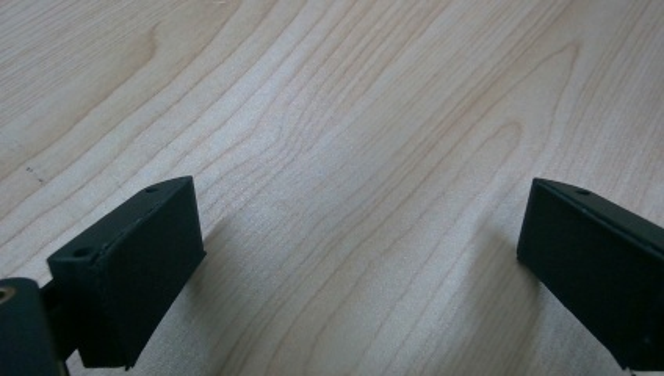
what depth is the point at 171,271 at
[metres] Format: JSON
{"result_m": 0.074}

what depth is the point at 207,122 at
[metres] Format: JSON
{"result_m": 0.115}

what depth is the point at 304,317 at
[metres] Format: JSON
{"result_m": 0.090}

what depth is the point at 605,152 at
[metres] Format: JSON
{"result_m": 0.110}

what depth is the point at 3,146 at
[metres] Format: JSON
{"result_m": 0.111}

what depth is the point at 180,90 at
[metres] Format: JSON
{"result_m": 0.121}

